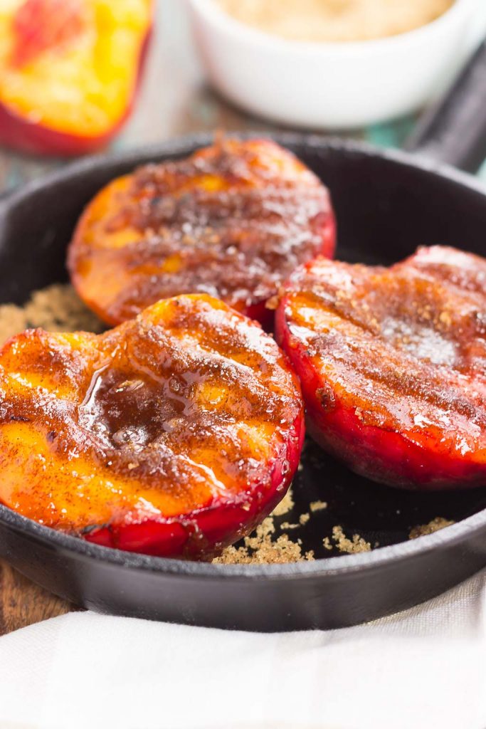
### Need to know how long the grilled peach half at 201,231 is before moving on. Report lengths in mm.
70

### i need the depth for the grilled peach half at 201,231
Report lengths in mm.
356

